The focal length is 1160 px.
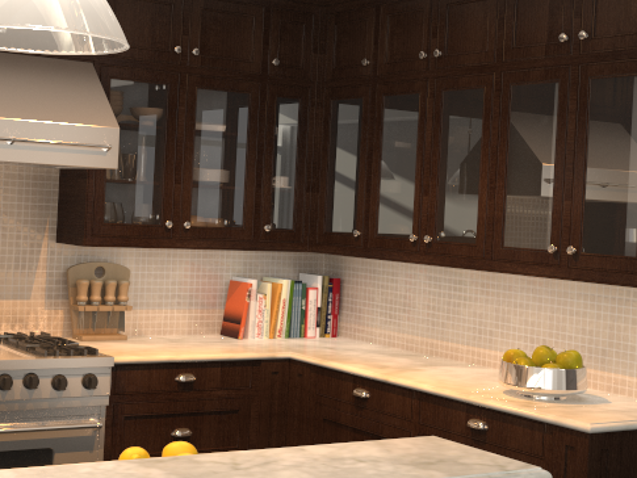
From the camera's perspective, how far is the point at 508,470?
2.18m

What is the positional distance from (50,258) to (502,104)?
2080 millimetres

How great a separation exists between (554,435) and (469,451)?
1.70 metres

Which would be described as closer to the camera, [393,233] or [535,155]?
[535,155]

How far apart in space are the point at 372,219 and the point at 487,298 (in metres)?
0.62

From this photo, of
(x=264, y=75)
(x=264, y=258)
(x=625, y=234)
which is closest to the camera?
(x=625, y=234)

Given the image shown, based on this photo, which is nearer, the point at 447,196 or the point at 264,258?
the point at 447,196

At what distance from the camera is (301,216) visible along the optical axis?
5568 millimetres

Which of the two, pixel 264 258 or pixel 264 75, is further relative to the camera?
pixel 264 258

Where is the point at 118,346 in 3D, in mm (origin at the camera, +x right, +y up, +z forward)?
(-869, -467, 5009)

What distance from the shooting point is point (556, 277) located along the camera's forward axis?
4377mm

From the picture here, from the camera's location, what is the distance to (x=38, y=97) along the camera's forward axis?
4.54m

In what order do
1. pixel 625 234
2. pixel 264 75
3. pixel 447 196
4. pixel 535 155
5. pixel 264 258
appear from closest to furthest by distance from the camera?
pixel 625 234, pixel 535 155, pixel 447 196, pixel 264 75, pixel 264 258

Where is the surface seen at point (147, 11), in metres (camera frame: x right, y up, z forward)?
(-0.75, 1.00, 5.03)

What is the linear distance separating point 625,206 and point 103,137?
6.58 ft

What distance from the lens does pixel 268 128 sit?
543cm

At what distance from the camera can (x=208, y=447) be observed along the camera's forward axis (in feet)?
16.4

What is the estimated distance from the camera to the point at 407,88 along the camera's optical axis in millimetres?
5073

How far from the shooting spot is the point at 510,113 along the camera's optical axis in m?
4.58

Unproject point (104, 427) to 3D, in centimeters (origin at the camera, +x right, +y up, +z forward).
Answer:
(-87, -76, 465)

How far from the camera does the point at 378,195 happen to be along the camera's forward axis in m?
5.22

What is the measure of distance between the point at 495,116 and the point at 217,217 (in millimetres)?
1386

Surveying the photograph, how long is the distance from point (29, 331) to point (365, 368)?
1.51 metres
